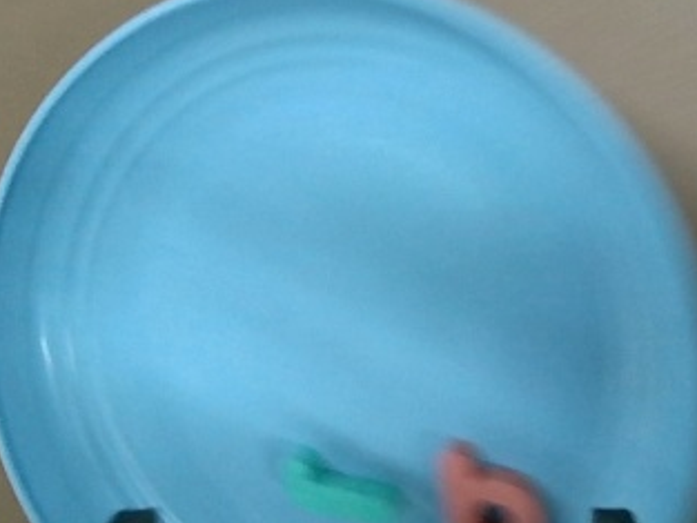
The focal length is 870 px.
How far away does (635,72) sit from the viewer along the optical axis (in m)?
0.203

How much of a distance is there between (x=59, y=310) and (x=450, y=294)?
114mm

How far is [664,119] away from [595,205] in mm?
28

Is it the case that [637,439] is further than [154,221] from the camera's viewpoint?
No

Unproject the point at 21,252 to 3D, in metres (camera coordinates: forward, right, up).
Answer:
(0.249, -0.090, 0.003)

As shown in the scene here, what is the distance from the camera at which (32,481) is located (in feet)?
0.852

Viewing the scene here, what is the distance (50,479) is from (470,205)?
146 millimetres

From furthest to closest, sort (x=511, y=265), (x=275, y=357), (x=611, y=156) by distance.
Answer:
(x=275, y=357)
(x=511, y=265)
(x=611, y=156)

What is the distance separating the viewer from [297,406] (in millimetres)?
246

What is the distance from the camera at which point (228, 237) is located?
9.60 inches

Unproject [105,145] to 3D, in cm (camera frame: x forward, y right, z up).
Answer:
(24.1, -6.6, 3.2)

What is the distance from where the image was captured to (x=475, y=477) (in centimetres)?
22.7

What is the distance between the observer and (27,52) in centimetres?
26.3

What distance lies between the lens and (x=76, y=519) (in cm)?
26.1

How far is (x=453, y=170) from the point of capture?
217mm

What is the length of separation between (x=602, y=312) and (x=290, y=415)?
0.092 metres

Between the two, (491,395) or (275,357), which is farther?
(275,357)

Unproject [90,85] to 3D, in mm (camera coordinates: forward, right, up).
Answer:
(230, -67, 46)

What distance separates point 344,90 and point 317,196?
0.030 meters

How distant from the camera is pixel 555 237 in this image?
211 mm

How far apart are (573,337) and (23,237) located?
0.500ft

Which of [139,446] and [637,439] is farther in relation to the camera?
[139,446]

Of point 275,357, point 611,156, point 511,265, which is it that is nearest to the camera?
point 611,156
